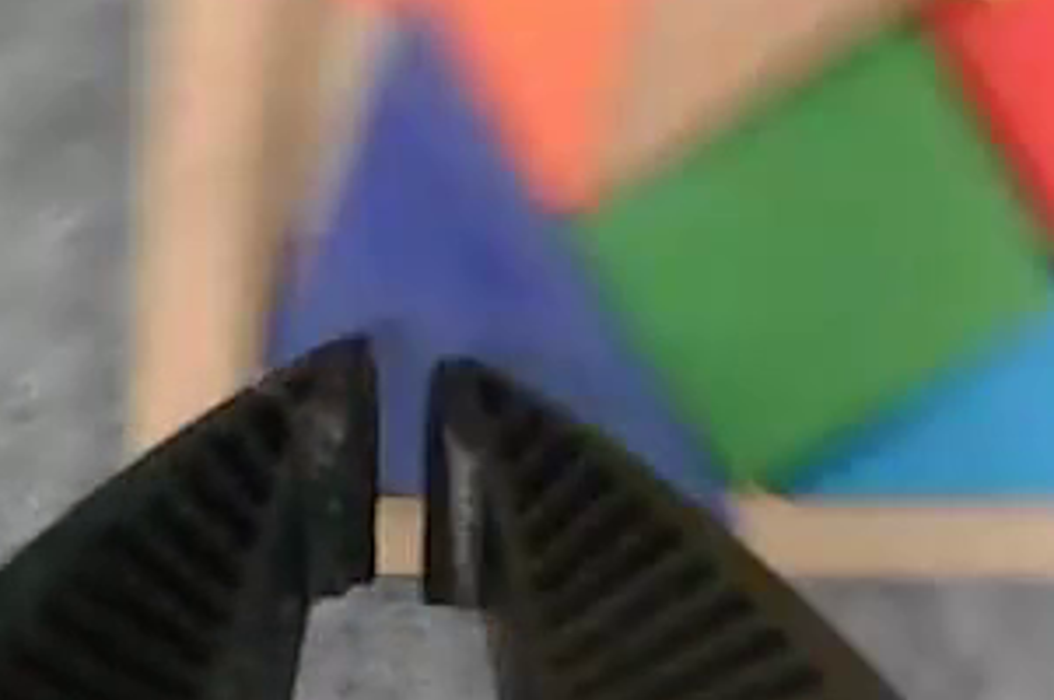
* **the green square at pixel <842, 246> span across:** 0.035m
